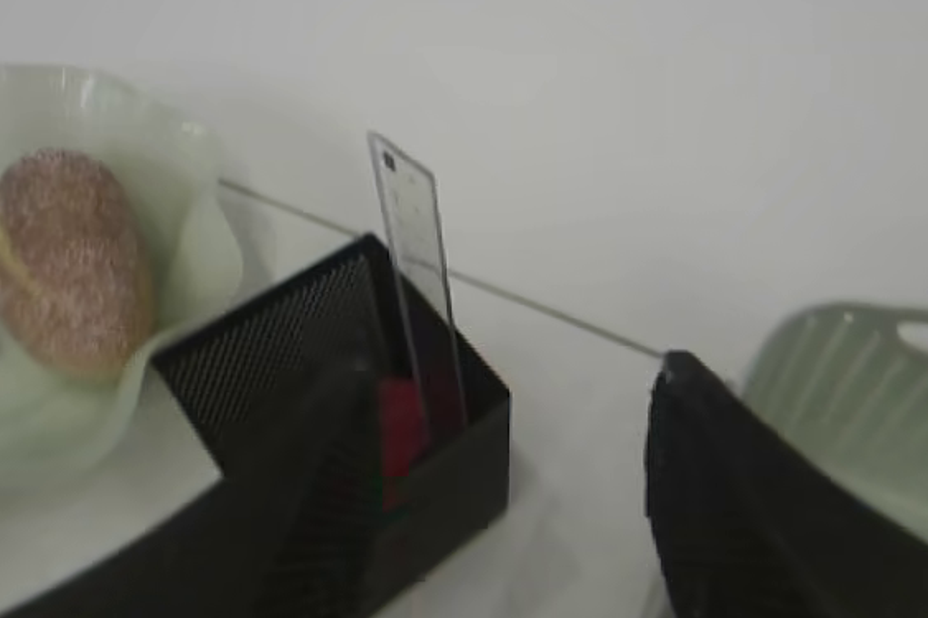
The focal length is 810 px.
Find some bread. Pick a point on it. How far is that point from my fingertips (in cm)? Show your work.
Where the fingertips would meet: pixel (509, 377), depth ~ 12.1 cm
Bread: pixel (70, 276), depth ~ 29.8 cm
Ahead = object depth - fingertip depth = 29.8 - 12.1 = 17.7 cm
Right of the fingertips ~ -16.2 cm
Down from the fingertips ~ 0.0 cm
Total distance = sqrt(ahead**2 + right**2 + down**2) = sqrt(17.7**2 + (-16.2)**2 + 0.0**2) = 24.0 cm
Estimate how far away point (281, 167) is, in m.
0.40
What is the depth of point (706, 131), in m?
0.42
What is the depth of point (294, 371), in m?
0.27
